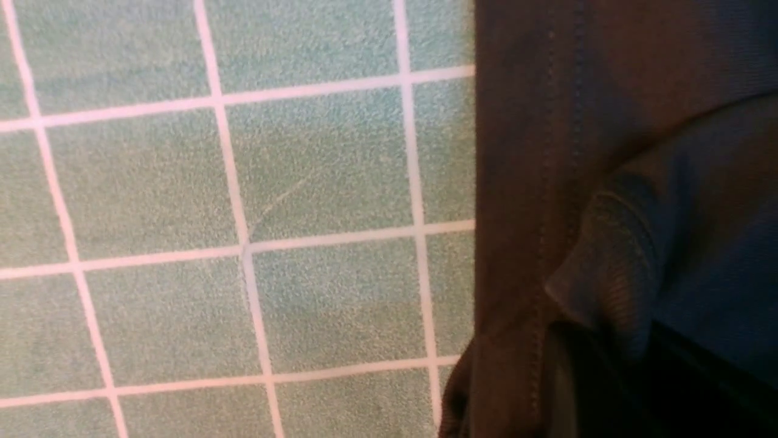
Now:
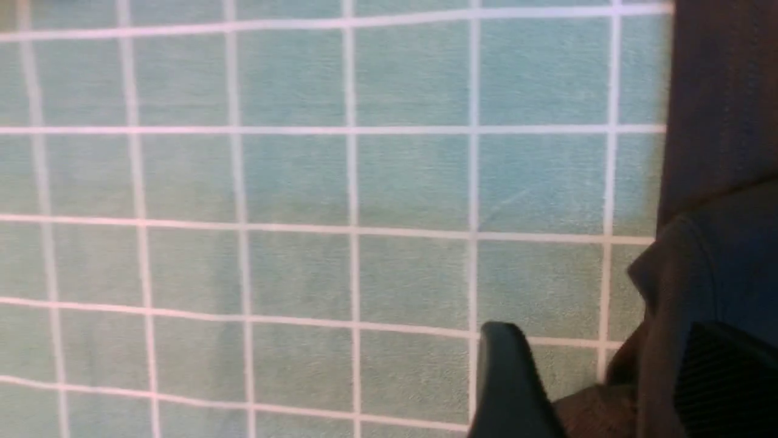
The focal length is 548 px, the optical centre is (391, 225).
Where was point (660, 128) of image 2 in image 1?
[468, 70]
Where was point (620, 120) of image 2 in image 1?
[414, 65]
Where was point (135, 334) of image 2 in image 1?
out of view
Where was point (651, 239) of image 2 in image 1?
[476, 224]
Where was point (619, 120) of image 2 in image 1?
[413, 66]
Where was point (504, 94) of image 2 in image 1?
[250, 44]
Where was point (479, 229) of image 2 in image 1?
[251, 239]
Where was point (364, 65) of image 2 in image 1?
[37, 19]
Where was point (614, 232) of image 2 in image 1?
[428, 220]
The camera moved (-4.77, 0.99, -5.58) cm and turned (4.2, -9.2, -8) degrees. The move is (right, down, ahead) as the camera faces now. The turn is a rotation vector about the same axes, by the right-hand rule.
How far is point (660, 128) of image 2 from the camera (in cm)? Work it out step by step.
In image 1: (468, 70)
Lens distortion: small
Without the rotation = (468, 70) rotated by (-4.2, 9.2, 8) degrees = (577, 126)
Disparity in x = 577 - 660 = -83 px
Pixels from centre = 577 - 391 = 186 px
Depth = (focal length * move right - pixels from centre * move ahead) / disparity = (548 * (-4.77) - 186 * (-5.58)) / (-83) = (-2613.96 - (-1037.88)) / (-83) = -1576.08 / (-83) = 19.0 cm
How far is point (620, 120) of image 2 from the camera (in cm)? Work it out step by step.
In image 1: (414, 65)
Lens distortion: small
Without the rotation = (414, 65) rotated by (-4.2, 9.2, 8) degrees = (522, 115)
Disparity in x = 522 - 620 = -98 px
Pixels from centre = 522 - 391 = 131 px
Depth = (focal length * move right - pixels from centre * move ahead) / disparity = (548 * (-4.77) - 131 * (-5.58)) / (-98) = (-2613.96 - (-730.98)) / (-98) = -1882.98 / (-98) = 19.2 cm
